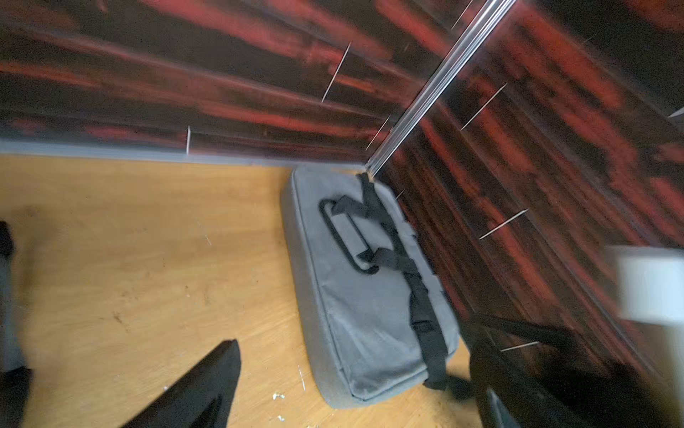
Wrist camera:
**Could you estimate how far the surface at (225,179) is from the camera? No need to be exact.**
47 cm.

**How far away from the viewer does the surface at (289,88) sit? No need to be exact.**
45 cm.

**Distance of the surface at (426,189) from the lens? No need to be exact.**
68 cm.

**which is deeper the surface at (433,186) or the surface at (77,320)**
The surface at (433,186).

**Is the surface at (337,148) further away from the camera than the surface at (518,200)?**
Yes.

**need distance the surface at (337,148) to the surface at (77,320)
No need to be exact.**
58 cm.

